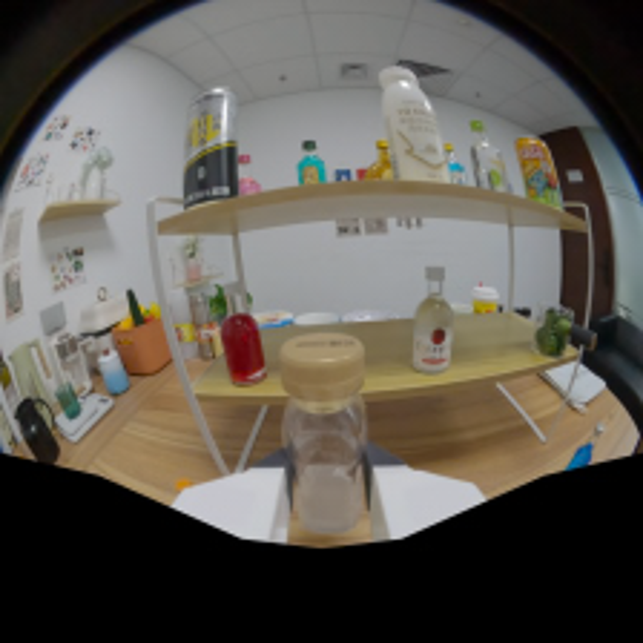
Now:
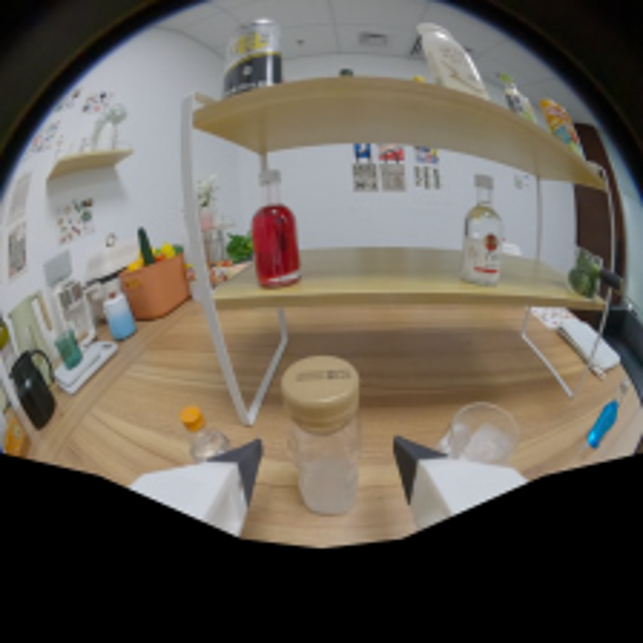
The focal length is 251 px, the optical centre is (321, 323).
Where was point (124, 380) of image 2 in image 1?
[122, 436]
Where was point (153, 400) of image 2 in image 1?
[150, 458]
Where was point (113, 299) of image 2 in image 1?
[107, 357]
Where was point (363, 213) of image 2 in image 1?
[346, 259]
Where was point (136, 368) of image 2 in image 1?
[132, 426]
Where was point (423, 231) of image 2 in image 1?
[406, 272]
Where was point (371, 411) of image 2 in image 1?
hidden
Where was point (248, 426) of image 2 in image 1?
hidden
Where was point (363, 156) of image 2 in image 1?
hidden
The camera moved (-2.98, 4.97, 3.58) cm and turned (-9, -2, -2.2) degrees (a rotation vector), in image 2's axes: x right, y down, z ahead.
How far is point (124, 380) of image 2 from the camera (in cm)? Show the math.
Match in image 1: (122, 436)
Lens distortion: too large to triangulate
Depth ~ 34.5 cm
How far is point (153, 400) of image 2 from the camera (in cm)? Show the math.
Match in image 1: (150, 458)
Lens distortion: too large to triangulate
Depth ~ 30.4 cm
